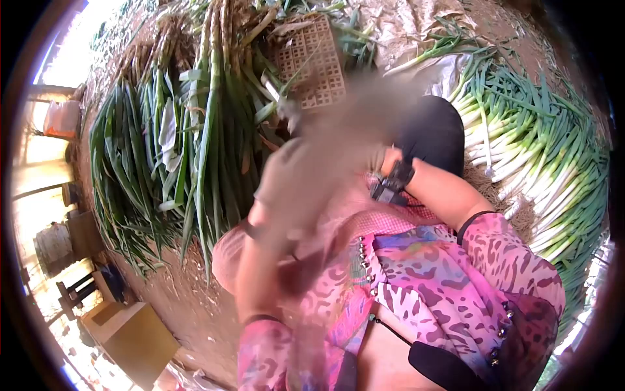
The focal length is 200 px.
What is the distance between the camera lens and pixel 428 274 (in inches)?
7.30

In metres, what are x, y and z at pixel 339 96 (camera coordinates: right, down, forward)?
(0.069, -0.304, 0.551)

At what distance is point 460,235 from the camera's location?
0.24 m

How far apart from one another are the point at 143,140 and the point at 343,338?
2.349 feet

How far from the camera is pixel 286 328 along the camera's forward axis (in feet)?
0.86

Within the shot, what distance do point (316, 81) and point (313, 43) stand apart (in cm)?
16.7

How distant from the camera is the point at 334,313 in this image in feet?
0.72

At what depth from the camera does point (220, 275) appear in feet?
1.27

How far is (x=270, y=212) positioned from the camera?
31.5 centimetres

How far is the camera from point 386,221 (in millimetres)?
391

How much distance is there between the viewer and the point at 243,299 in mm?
296

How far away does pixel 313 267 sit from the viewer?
42.6 centimetres

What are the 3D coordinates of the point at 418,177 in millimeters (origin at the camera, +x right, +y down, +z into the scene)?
(166, -32, 299)

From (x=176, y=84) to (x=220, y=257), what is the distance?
1.863ft

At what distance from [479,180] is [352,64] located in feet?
2.29

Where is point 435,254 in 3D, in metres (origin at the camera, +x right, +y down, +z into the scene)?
(0.143, 0.069, 0.204)

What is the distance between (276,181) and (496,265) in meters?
0.33
